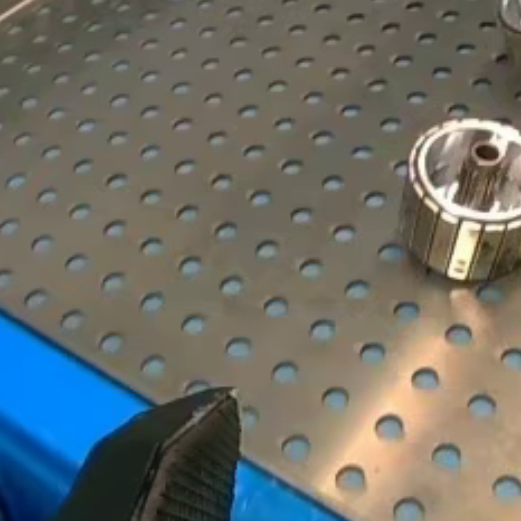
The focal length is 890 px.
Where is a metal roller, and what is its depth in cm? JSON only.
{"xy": [481, 180], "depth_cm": 26.7}
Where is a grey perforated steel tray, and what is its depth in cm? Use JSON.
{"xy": [148, 146], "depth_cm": 35.1}
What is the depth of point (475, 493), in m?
0.229
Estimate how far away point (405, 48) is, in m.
0.370
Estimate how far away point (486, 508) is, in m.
0.226
